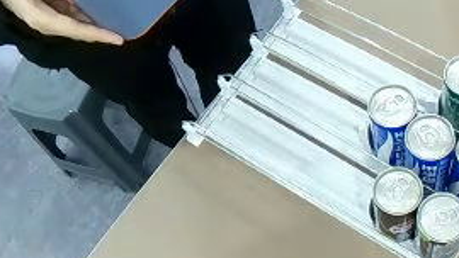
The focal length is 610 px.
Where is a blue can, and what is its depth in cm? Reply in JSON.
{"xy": [429, 136], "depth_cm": 60.7}
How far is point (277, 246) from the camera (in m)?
0.75
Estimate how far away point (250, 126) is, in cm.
80.3
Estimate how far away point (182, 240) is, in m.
0.77
